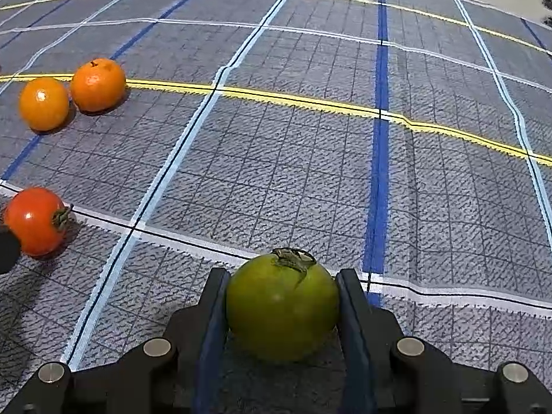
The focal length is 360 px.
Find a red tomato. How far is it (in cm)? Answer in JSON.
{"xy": [35, 215], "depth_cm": 12.6}
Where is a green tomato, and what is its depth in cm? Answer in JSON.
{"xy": [282, 300], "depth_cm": 9.7}
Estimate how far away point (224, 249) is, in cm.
14.6
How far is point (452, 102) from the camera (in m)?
0.22
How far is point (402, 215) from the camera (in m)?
0.16
